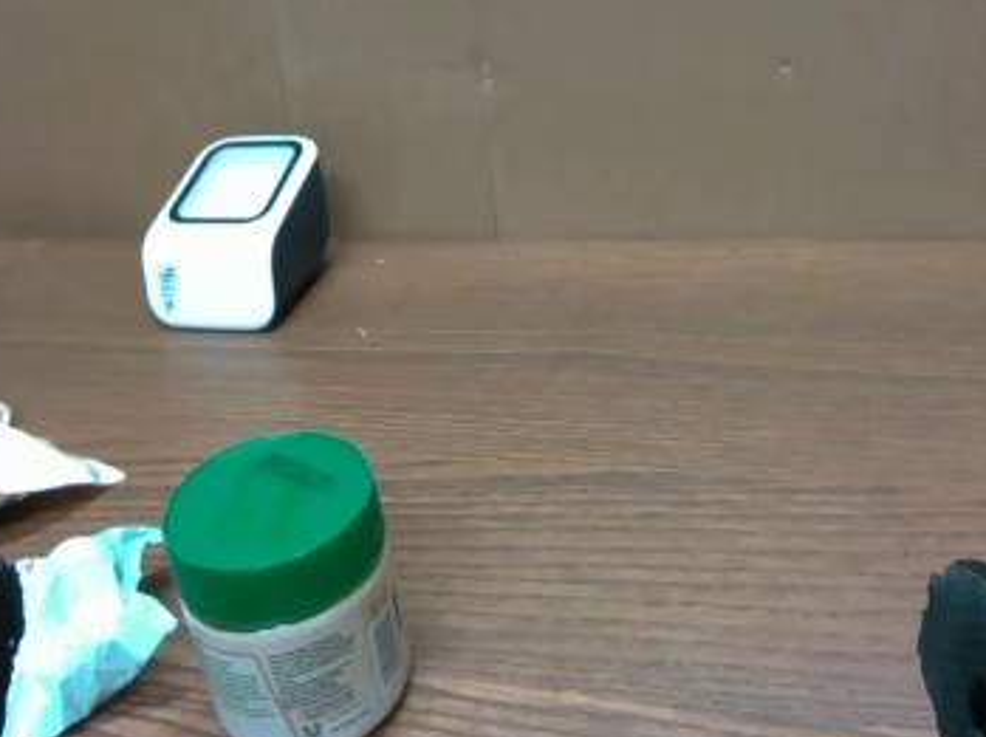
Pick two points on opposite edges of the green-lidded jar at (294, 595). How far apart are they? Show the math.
True size: about 6.1 cm
Opposite edges: (188, 622), (391, 571)
Size in pixels = sqrt((391 - 188)^2 + (622 - 571)^2) = 209 px
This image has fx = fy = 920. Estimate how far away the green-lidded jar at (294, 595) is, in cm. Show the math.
Distance from the camera = focal length * true size / size in pixels = 920 * 6.1 / 209 = 26.9 cm
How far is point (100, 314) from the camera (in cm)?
61.4
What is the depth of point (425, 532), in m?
0.385
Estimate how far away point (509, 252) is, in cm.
63.7
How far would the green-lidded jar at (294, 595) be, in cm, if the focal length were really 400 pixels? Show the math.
Distance from the camera = focal length * true size / size in pixels = 400 * 6.1 / 209 = 11.7 cm
